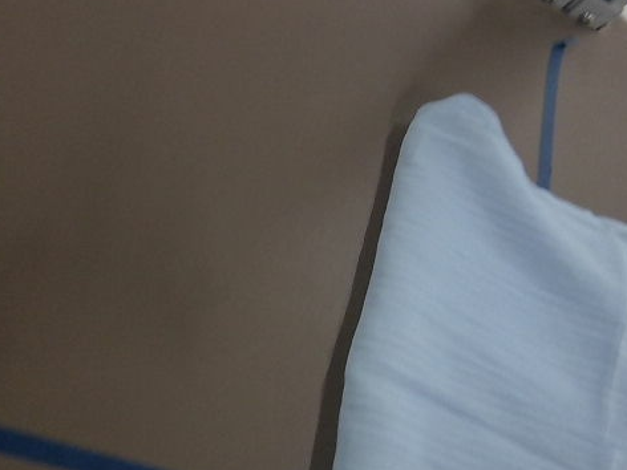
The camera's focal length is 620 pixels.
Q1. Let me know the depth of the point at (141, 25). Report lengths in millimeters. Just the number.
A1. 310

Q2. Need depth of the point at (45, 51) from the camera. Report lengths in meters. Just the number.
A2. 0.285

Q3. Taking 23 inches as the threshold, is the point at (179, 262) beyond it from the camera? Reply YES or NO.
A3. NO

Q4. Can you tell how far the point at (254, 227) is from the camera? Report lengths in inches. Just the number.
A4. 11.7

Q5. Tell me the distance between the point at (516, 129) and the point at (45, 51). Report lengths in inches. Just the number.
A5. 10.7

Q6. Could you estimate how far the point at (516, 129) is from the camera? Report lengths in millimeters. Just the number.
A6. 393

